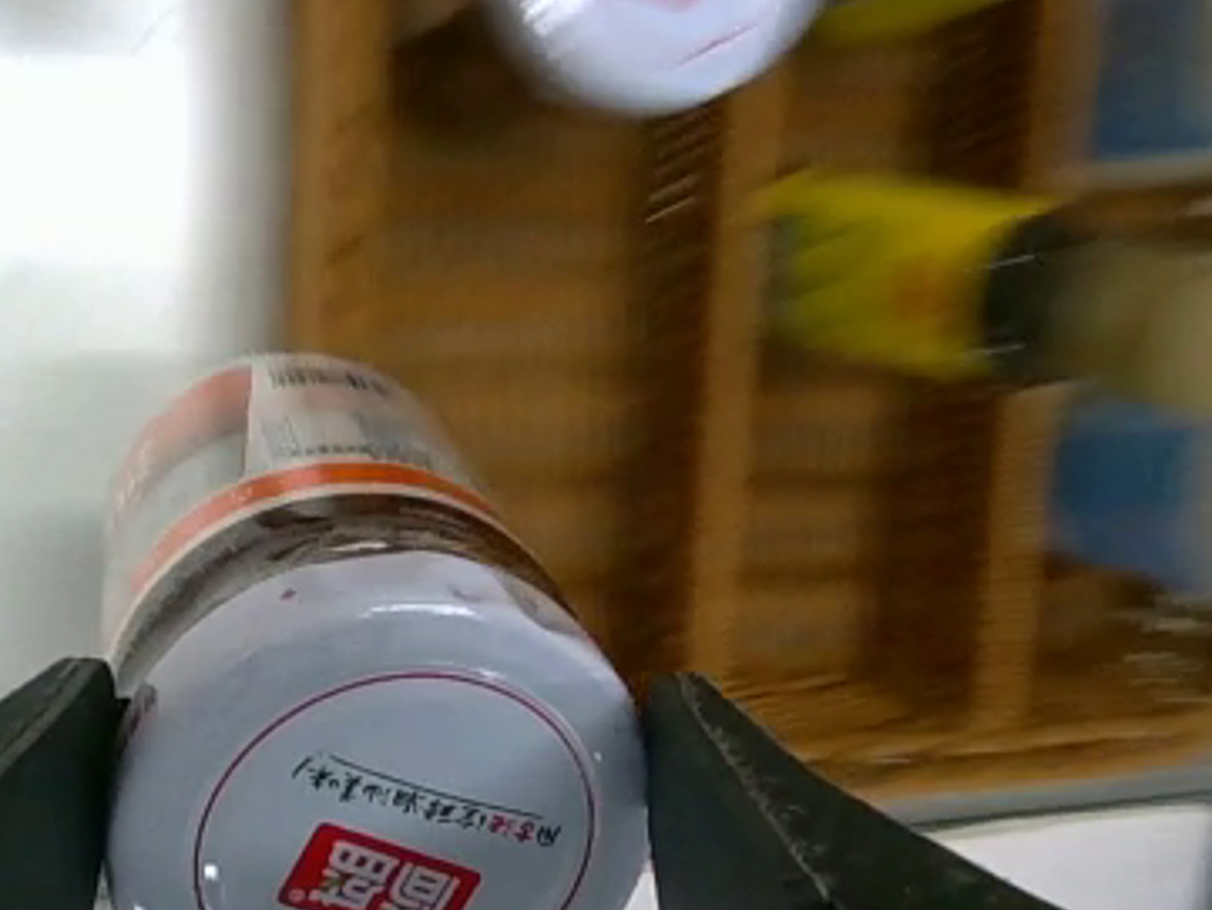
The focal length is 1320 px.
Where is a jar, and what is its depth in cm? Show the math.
Position in the image: (381, 804)
Endpoints: (133, 709), (630, 702)
Size in the image = √((630 − 133)² + (709 − 702)²) = 497 px
Physical size ≈ 5.2 cm
Depth = focal length × physical size / size in the image = 1320 × 5.2 / 497 = 13.8 cm
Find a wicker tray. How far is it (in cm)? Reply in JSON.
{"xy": [814, 535], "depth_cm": 39.1}
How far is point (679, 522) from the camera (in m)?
0.335
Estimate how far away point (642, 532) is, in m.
0.351
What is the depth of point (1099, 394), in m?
0.241
